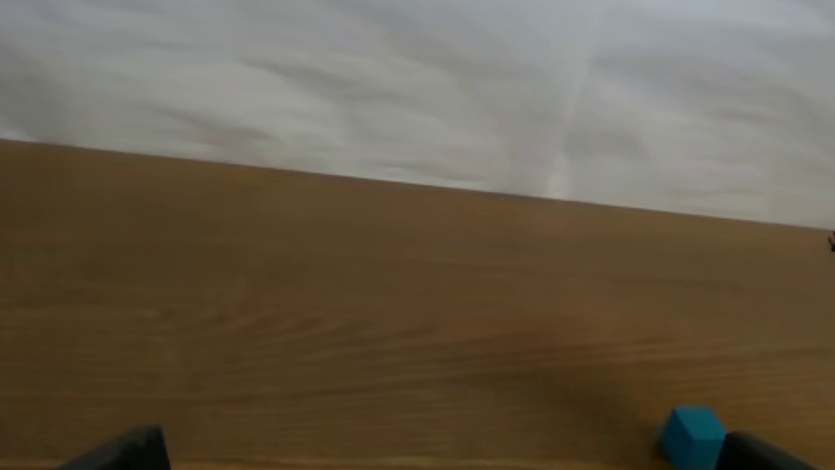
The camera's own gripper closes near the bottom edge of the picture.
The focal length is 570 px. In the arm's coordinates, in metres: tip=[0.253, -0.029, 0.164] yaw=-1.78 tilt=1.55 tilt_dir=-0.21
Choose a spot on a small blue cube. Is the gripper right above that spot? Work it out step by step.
Small blue cube: at (694, 435)
Going straight down, the gripper lands: below the picture
Error right in the picture ≈ 0.168 m
Error up in the picture ≈ 0.184 m
Picture right, in the arm's axes = (cos(yaw), sin(yaw)) = (cos(-1.78), sin(-1.78)) = (-0.208, -0.978)
Picture up, in the arm's axes = (-sin(yaw), cos(yaw)) = (0.978, -0.208)
Move = error right × picture right + error up × picture up = 0.168 × (-0.208, -0.978) + 0.184 × (0.978, -0.208) = (0.145, -0.203) m
Goal = tip + move = (0.253, -0.029) + (0.145, -0.203) = (0.398, -0.232) m
Distance to move = √(0.145² + (-0.203)²) = 0.249 m
Lined up (within 0.02 m)? 0.249 ≥ 0.02, so no
